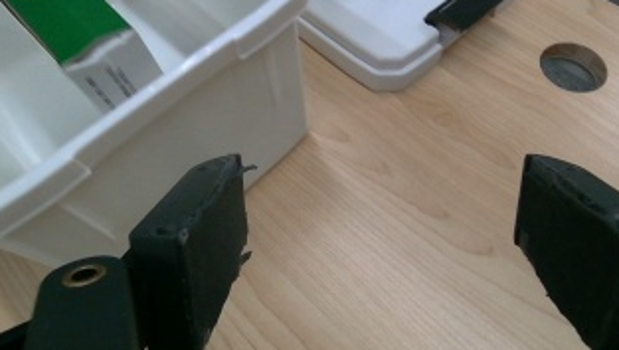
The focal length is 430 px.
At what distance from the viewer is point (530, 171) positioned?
0.296 feet

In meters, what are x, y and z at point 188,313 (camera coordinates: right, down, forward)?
(-0.019, 0.022, 0.073)

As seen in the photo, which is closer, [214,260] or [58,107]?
[214,260]

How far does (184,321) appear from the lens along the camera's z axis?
0.07 metres

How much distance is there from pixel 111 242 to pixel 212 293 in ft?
0.48

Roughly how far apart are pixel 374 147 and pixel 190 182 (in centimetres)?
21.1

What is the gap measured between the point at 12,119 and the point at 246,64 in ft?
0.74

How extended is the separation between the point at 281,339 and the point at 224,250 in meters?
0.17

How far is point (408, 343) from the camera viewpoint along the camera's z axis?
230 mm

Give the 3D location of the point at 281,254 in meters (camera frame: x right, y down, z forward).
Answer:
(-0.016, 0.047, 0.260)

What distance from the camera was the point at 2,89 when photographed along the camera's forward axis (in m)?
0.34

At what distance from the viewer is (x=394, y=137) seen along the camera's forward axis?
289 mm

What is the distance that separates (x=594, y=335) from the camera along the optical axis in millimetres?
71

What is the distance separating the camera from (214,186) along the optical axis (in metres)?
0.09

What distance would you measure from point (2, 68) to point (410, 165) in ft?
1.03

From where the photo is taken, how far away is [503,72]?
305 mm

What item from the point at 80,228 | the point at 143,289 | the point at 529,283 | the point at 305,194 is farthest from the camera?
the point at 305,194

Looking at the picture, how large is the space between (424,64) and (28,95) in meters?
0.29

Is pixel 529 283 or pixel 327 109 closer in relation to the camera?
pixel 529 283

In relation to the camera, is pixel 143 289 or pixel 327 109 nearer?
pixel 143 289

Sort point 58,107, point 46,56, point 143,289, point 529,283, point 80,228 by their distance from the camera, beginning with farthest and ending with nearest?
point 46,56 → point 58,107 → point 529,283 → point 80,228 → point 143,289

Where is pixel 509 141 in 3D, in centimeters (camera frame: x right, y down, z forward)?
(13.5, -2.3, 27.9)

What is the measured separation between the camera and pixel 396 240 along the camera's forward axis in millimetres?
256
